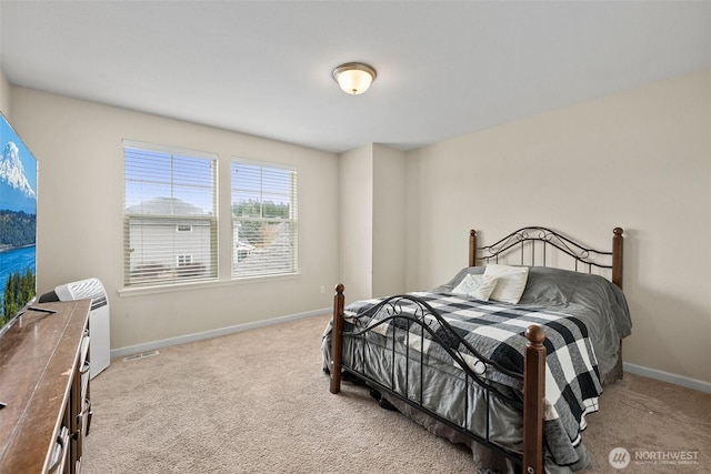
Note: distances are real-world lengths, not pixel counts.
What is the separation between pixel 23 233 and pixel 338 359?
197cm

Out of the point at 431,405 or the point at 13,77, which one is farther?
the point at 13,77

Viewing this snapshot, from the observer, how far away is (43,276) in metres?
2.77

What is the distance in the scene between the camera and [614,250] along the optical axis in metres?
2.78

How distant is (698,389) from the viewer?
2.47m

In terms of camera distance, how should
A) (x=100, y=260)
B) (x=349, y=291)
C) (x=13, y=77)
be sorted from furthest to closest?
(x=349, y=291)
(x=100, y=260)
(x=13, y=77)

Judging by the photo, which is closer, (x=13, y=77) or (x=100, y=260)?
(x=13, y=77)

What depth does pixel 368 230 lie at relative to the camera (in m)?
4.36

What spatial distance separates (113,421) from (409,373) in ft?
6.35

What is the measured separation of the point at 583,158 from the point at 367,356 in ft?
8.90

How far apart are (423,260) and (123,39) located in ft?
12.4

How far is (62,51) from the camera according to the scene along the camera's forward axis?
2178 mm

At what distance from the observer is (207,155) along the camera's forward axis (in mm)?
3660

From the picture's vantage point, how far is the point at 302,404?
229 centimetres

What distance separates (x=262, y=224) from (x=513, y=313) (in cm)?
308

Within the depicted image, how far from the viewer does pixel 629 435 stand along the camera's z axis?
76.0 inches

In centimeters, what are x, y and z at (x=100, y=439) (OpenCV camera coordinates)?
(-151, 120, 191)

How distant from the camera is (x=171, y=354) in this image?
3189mm

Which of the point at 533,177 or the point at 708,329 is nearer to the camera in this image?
the point at 708,329

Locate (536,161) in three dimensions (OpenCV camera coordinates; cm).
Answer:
(188, -79, 335)

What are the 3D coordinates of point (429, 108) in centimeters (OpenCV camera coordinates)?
(72, -126, 314)

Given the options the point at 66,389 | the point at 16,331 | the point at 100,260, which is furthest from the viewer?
the point at 100,260

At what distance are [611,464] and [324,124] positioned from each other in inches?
139
